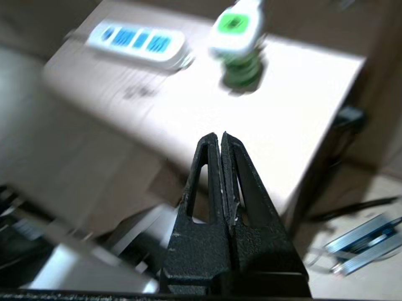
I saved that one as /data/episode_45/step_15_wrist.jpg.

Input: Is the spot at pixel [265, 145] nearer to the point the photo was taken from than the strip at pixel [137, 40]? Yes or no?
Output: Yes
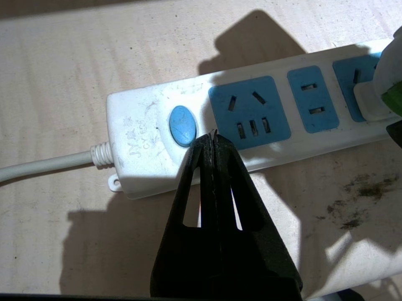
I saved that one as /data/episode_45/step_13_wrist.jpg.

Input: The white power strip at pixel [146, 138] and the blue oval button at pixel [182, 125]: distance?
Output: Estimated: 2.0 centimetres.
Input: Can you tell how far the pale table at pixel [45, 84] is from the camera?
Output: Its depth is about 17.0 centimetres.
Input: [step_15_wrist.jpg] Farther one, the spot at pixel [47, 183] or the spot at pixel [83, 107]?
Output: The spot at pixel [47, 183], it's more distant.
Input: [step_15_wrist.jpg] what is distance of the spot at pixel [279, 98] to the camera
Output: Approximately 34.0 centimetres.
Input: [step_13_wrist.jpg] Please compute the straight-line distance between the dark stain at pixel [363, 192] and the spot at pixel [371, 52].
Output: 8.5 centimetres
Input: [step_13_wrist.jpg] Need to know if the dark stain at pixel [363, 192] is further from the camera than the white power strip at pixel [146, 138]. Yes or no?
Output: Yes
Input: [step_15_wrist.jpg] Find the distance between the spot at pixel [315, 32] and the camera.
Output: Close to 37.1 centimetres.
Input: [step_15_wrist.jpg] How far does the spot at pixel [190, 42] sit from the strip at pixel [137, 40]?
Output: It's about 8.2 centimetres.
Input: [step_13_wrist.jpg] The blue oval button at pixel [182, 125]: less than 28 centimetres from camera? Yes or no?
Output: Yes
